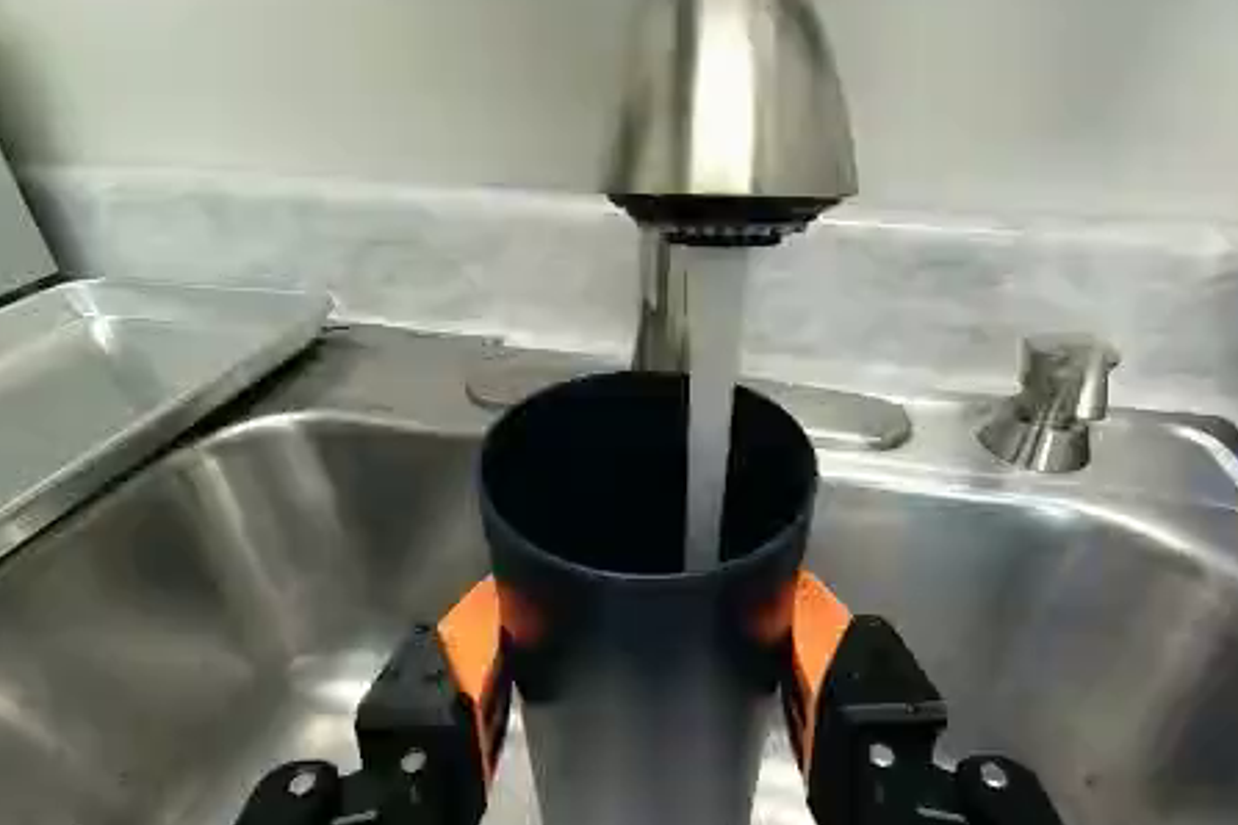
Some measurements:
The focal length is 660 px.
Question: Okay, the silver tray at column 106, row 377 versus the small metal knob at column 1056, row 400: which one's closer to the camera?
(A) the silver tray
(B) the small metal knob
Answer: B

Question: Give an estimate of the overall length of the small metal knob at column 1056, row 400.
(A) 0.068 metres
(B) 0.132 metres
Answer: A

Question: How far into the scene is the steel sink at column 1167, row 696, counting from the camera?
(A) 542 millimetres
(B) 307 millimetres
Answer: B

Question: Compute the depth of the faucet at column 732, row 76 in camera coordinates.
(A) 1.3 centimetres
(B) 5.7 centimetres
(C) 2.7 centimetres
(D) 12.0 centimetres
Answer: D

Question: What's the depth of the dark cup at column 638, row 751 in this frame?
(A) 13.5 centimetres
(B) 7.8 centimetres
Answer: A

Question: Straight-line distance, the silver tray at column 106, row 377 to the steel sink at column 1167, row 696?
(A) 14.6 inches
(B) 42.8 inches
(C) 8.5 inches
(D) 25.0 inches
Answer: D

